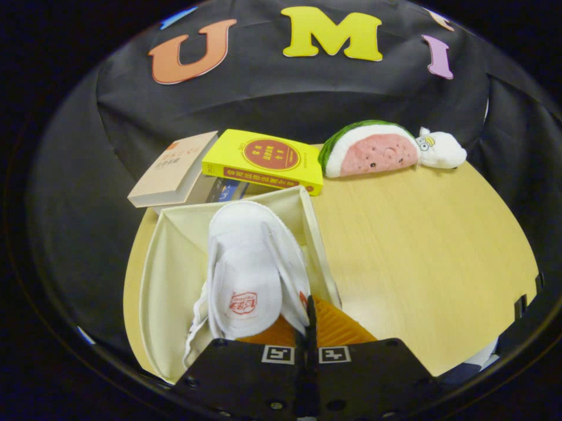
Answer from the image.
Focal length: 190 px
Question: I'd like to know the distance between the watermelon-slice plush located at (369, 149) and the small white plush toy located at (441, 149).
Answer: Around 26.8 cm.

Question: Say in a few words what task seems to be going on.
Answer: Handling a white cloth item at a bin

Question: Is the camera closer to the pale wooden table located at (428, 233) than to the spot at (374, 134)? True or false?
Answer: True.

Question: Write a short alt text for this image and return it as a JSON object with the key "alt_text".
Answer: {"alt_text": "Wrist-camera view of a wooden table with books, plush toys and a cream bin holding a white cloth item"}

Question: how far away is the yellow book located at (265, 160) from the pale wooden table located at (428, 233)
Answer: Around 40.0 cm.

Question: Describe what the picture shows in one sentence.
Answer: A gripper is over a light wooden table with a cream bin holding a white cloth item, a few books, a watermelon-slice plush and a small white plush, in front of a black cloth backdrop with colorful letters.

